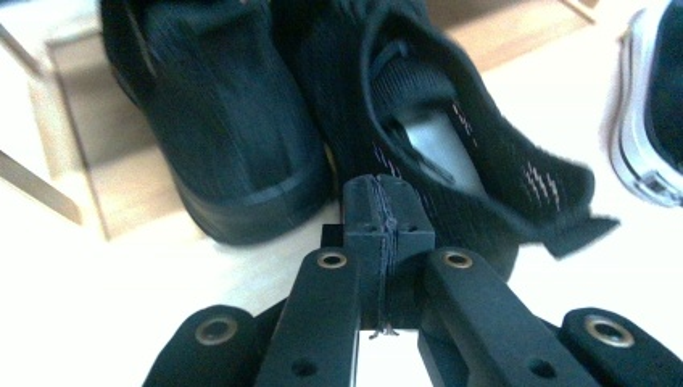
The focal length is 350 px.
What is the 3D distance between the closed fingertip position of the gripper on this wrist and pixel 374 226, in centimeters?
3.2

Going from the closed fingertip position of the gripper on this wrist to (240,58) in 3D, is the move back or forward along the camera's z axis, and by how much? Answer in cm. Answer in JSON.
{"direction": "forward", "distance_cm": 2.9}

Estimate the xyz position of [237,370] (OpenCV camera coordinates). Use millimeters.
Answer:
(-15, 26, 51)

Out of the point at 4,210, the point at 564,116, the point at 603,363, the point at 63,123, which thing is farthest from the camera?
the point at 564,116

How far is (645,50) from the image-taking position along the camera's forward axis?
0.28 metres

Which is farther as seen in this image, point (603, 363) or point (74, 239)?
point (74, 239)

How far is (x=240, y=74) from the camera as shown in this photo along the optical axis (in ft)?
0.47

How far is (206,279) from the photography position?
0.20 m

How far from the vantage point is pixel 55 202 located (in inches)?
7.18

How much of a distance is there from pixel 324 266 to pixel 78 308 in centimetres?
18.5

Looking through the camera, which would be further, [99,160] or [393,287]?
[99,160]

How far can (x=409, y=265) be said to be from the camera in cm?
8.1

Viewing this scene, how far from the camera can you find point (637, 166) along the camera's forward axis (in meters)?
0.23

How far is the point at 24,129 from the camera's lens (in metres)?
0.24

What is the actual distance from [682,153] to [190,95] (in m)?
0.28

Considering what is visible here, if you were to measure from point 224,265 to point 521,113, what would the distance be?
239 millimetres

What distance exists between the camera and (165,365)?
5.2 cm

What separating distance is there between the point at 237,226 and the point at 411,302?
0.12m

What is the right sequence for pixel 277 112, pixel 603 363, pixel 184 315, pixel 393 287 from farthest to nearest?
pixel 184 315 > pixel 277 112 > pixel 393 287 > pixel 603 363

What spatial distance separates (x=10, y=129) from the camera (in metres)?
0.24

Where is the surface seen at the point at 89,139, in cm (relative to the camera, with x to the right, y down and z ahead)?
(-16.9, -3.6, 23.2)

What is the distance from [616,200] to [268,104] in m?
0.24

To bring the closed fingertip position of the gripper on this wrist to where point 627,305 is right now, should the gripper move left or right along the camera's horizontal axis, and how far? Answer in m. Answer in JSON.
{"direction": "right", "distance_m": 0.157}

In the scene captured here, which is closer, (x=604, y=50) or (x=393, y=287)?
(x=393, y=287)

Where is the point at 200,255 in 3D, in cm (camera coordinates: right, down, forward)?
(-8.2, 3.6, 20.3)

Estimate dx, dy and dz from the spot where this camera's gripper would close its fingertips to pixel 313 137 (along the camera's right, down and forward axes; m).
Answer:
(-0.024, -0.035, 0.059)

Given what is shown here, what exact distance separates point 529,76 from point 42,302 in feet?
1.20
